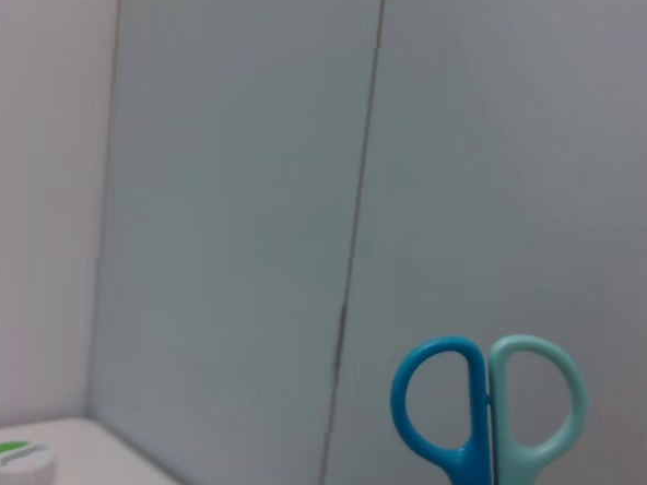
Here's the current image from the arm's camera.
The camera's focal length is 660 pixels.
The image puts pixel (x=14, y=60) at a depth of 71 centimetres.
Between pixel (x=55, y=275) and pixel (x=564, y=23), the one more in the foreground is pixel (x=564, y=23).
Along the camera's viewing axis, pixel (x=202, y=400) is 64 centimetres out.
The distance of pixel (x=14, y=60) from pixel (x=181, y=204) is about 24 centimetres.
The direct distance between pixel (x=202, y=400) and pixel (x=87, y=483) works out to 13 centimetres.
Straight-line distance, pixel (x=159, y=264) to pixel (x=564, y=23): 47 centimetres.
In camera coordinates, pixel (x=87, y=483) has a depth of 62 centimetres.
